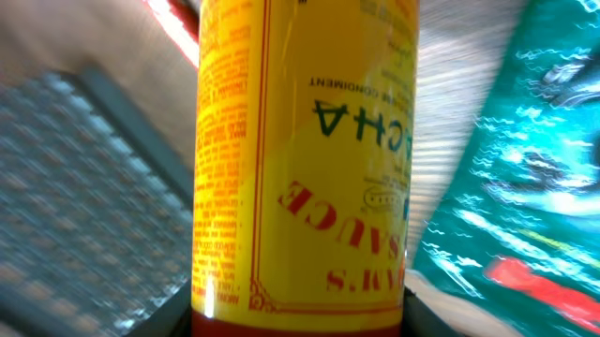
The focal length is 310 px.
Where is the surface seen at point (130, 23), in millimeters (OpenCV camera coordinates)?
(-148, -128, 268)

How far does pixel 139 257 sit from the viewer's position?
0.426m

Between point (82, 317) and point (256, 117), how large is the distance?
456mm

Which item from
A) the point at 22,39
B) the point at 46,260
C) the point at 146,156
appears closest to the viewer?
the point at 46,260

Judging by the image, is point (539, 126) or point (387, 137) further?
point (539, 126)

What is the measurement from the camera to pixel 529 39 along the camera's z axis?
97 millimetres

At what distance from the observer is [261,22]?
0.061 meters

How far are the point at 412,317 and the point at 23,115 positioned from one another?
461 millimetres

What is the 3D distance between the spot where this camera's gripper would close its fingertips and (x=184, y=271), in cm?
43.4

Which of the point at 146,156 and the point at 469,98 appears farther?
the point at 146,156

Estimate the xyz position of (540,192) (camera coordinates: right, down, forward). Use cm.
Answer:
(9.6, 1.0, 11.9)

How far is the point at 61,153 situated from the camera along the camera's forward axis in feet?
1.226

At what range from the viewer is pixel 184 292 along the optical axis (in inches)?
2.86

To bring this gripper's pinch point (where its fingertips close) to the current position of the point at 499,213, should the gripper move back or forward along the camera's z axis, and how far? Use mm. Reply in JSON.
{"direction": "forward", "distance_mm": 45}

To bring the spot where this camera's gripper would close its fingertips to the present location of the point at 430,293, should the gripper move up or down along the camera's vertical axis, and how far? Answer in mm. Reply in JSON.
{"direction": "down", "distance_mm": 74}

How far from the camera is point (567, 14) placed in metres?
0.086

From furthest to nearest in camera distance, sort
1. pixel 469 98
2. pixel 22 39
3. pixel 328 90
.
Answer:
pixel 22 39 → pixel 469 98 → pixel 328 90

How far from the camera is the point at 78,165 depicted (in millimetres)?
385

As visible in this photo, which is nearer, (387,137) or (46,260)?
(387,137)

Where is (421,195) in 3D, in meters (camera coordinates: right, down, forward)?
(0.076, 0.017, 0.185)

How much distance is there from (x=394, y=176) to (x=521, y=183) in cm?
9.2

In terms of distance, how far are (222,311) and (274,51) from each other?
5.3cm

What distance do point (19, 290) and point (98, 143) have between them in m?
0.187

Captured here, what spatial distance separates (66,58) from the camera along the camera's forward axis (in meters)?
0.485

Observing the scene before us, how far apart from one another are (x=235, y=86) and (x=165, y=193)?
17.21 inches

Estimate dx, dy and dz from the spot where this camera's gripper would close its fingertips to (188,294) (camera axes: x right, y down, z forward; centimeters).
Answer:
(-2.5, -0.5, -2.4)

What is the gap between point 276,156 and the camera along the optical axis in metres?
0.059
